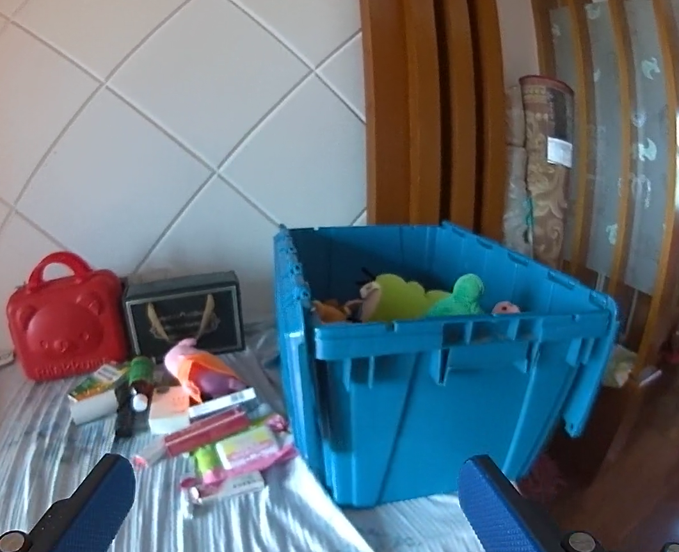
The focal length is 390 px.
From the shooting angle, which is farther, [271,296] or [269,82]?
[271,296]

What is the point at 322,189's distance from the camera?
1.171 m

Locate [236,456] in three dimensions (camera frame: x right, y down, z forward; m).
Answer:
(-0.155, 0.273, 0.540)

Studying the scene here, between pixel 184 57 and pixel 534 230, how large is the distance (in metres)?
1.261

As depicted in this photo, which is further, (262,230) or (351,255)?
(262,230)

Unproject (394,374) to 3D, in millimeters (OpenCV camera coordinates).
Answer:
(57, 99, 393)

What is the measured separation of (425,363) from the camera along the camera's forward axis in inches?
15.68

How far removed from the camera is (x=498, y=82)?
3.734 ft

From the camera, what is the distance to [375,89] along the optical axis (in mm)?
1036

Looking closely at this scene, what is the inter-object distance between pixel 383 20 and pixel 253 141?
54.0 centimetres

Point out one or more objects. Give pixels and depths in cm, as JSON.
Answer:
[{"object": "crate", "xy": [433, 373], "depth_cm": 39.9}, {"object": "pink plush toy", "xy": [202, 373], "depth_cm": 63.4}, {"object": "wipes pack", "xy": [249, 448], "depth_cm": 55.6}, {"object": "yellow-green plush", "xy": [394, 288], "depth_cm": 70.8}, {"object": "green plush", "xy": [461, 292], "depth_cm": 48.3}]

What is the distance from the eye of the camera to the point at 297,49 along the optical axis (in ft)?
3.376

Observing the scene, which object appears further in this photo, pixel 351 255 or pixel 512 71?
pixel 512 71

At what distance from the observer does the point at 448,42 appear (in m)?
1.046

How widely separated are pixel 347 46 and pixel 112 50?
0.681m

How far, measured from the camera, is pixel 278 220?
1.141 m

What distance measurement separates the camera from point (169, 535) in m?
0.403

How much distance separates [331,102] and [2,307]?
1155mm
